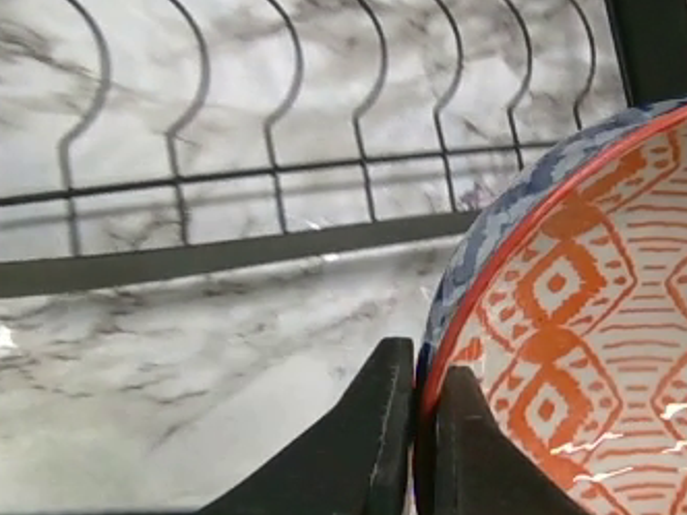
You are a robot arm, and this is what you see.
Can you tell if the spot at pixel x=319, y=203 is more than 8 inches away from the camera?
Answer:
Yep
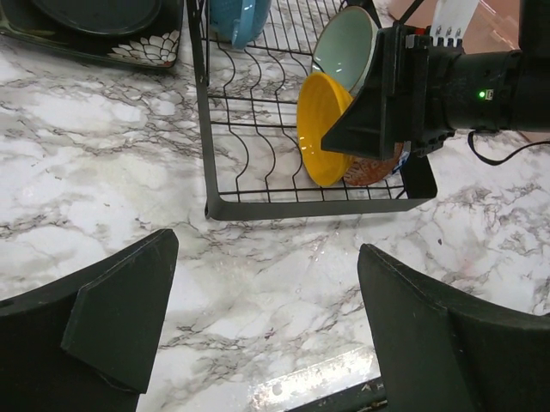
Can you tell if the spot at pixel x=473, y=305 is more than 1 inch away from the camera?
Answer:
Yep
